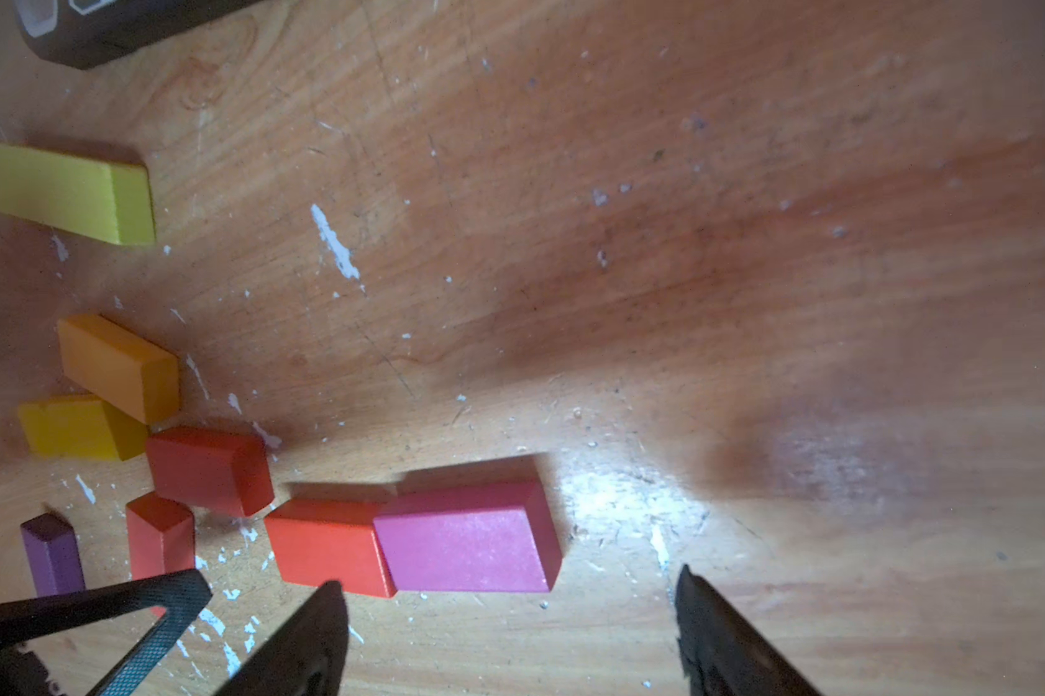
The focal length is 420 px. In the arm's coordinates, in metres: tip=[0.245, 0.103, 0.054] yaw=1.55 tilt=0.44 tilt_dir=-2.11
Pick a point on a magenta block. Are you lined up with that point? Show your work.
Magenta block: pixel (473, 539)
Where the gripper would land: (567, 500)
Offset right in the picture ≈ -0.026 m
Offset up in the picture ≈ -0.011 m
Picture right, in the arm's axes = (cos(yaw), sin(yaw)) = (cos(1.55), sin(1.55)) = (0.021, 1.000)
Picture up, in the arm's axes = (-sin(yaw), cos(yaw)) = (-1.000, 0.021)
Move = offset right × picture right + offset up × picture up = -0.026 × (0.021, 1.000) + (-0.011) × (-1.000, 0.021) = (0.010, -0.026) m
Target = tip + move = (0.245, 0.103) + (0.010, -0.026) = (0.255, 0.077) m
Length of the move = √(0.010² + (-0.026)²) = 0.028 m
Lined up (within 0.02 m)? 0.028 ≥ 0.02, so no
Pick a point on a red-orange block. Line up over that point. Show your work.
Red-orange block: pixel (208, 467)
Where the gripper would land: (567, 500)
Offset right in the picture ≈ -0.152 m
Offset up in the picture ≈ -0.012 m (measured parallel to the ground, though from here the point appears above the landing spot)
Picture right, in the arm's axes = (cos(yaw), sin(yaw)) = (cos(1.55), sin(1.55)) = (0.021, 1.000)
Picture up, in the arm's axes = (-sin(yaw), cos(yaw)) = (-1.000, 0.021)
Move = offset right × picture right + offset up × picture up = -0.152 × (0.021, 1.000) + (-0.012) × (-1.000, 0.021) = (0.009, -0.152) m
Target = tip + move = (0.245, 0.103) + (0.009, -0.152) = (0.254, -0.049) m
Length of the move = √(0.009² + (-0.152)²) = 0.152 m
Lined up already (within 0.02 m)? 0.152 ≥ 0.02, so no
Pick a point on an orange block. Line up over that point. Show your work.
Orange block: pixel (320, 534)
Where the gripper would land: (567, 500)
Offset right in the picture ≈ -0.092 m
Offset up in the picture ≈ -0.027 m
Picture right, in the arm's axes = (cos(yaw), sin(yaw)) = (cos(1.55), sin(1.55)) = (0.021, 1.000)
Picture up, in the arm's axes = (-sin(yaw), cos(yaw)) = (-1.000, 0.021)
Move = offset right × picture right + offset up × picture up = -0.092 × (0.021, 1.000) + (-0.027) × (-1.000, 0.021) = (0.025, -0.093) m
Target = tip + move = (0.245, 0.103) + (0.025, -0.093) = (0.270, 0.010) m
Length of the move = √(0.025² + (-0.093)²) = 0.096 m
Lined up already (within 0.02 m)? 0.096 ≥ 0.02, so no
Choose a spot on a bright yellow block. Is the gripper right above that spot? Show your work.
Bright yellow block: pixel (71, 192)
Where the gripper would land: (567, 500)
Offset right in the picture ≈ -0.206 m
Offset up in the picture ≈ 0.093 m
Picture right, in the arm's axes = (cos(yaw), sin(yaw)) = (cos(1.55), sin(1.55)) = (0.021, 1.000)
Picture up, in the arm's axes = (-sin(yaw), cos(yaw)) = (-1.000, 0.021)
Move = offset right × picture right + offset up × picture up = -0.206 × (0.021, 1.000) + 0.093 × (-1.000, 0.021) = (-0.097, -0.204) m
Target = tip + move = (0.245, 0.103) + (-0.097, -0.204) = (0.148, -0.101) m
Length of the move = √((-0.097)² + (-0.204)²) = 0.226 m
Lined up (within 0.02 m)? 0.226 ≥ 0.02, so no
